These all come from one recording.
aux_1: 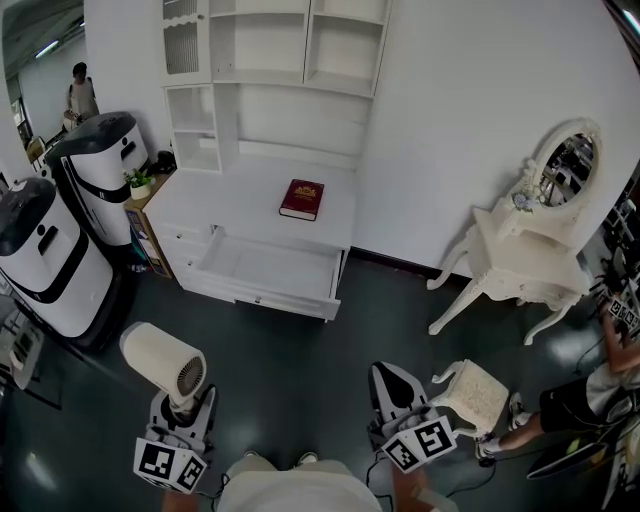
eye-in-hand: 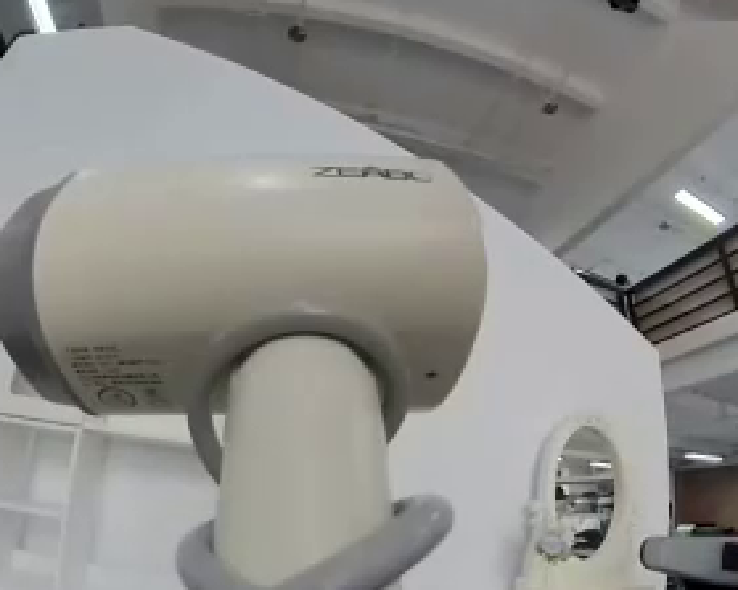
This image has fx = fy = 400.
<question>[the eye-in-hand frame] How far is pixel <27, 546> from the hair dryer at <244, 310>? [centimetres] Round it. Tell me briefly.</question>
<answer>Around 152cm.</answer>
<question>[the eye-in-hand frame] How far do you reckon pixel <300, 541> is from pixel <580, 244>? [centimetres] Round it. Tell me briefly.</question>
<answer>Around 677cm.</answer>
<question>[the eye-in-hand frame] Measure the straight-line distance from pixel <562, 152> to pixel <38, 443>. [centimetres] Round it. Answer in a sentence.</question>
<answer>My estimate is 681cm.</answer>
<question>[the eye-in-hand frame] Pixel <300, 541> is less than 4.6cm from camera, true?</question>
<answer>No.</answer>
